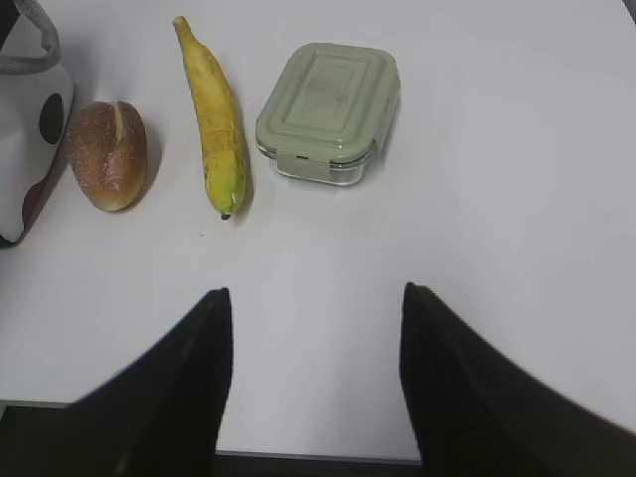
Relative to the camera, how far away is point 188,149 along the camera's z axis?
48.4 centimetres

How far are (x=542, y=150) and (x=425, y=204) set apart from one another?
12.3 centimetres

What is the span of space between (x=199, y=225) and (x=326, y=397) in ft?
0.610

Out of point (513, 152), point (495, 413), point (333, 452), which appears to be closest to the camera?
point (495, 413)

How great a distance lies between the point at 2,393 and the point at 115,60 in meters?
0.387

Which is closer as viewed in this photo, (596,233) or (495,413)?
(495,413)

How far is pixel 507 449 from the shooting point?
61mm

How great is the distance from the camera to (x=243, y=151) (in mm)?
448

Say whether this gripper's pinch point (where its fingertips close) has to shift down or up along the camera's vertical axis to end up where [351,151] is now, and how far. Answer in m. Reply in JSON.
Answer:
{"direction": "up", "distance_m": 0.080}

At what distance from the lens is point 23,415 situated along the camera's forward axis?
1.128 ft

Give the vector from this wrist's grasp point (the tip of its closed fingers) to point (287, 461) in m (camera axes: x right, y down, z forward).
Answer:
(-0.020, 0.130, 0.195)

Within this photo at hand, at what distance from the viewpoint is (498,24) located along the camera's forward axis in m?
0.559

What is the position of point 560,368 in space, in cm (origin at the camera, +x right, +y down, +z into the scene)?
(16.3, 10.0, 33.3)

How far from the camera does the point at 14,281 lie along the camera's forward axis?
0.408m

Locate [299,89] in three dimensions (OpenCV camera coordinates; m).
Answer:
(-0.018, -0.115, 0.432)

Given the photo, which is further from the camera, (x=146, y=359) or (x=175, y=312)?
(x=175, y=312)

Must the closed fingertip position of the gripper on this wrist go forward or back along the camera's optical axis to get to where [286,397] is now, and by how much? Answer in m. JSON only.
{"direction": "forward", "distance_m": 0.215}

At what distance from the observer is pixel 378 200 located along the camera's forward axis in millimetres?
428

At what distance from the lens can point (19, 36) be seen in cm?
40.7

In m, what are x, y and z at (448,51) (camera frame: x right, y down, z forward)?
(0.141, -0.186, 0.538)

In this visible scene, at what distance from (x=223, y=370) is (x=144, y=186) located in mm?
384

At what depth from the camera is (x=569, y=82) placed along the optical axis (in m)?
0.494

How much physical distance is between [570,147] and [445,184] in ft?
0.397

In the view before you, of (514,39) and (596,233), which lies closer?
(596,233)

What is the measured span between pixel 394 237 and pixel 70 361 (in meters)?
0.265

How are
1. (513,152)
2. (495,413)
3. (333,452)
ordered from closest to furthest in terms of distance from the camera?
(495,413) → (333,452) → (513,152)

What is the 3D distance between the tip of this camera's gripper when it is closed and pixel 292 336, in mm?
249
